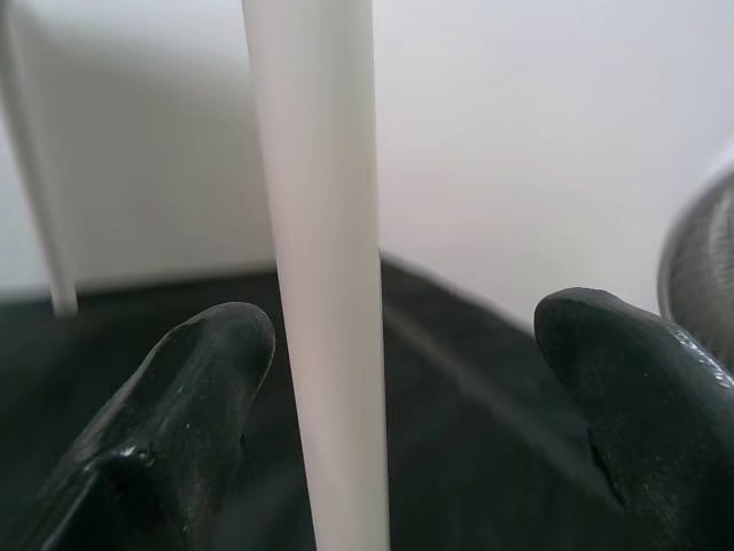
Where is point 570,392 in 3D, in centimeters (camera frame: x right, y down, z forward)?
(3.9, 2.4, 8.9)

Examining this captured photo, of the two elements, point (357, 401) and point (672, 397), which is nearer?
point (672, 397)

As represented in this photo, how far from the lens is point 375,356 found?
0.541 feet

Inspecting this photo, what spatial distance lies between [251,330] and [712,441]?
72 millimetres

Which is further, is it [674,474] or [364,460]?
[364,460]

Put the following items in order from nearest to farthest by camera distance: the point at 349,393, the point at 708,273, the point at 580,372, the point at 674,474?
the point at 674,474
the point at 580,372
the point at 349,393
the point at 708,273

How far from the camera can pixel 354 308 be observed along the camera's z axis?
0.500 feet

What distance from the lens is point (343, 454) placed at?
0.550 ft

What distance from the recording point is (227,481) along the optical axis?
0.241ft

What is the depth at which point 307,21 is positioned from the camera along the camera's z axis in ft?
0.41

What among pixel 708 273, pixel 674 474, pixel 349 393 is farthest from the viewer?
pixel 708 273

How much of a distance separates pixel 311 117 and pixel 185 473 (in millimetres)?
98

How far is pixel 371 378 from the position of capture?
0.540 feet

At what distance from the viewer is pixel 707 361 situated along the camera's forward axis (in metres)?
0.07

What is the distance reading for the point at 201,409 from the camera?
0.07m

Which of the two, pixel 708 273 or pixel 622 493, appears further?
pixel 708 273

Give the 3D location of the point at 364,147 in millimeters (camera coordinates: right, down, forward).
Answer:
(0, -35, 139)

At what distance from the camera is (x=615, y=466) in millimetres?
72

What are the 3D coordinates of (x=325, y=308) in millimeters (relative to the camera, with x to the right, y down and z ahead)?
(-13, 14, 150)

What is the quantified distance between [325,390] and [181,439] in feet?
0.33

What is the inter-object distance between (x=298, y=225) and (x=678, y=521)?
0.11 meters

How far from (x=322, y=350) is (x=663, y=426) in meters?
0.11
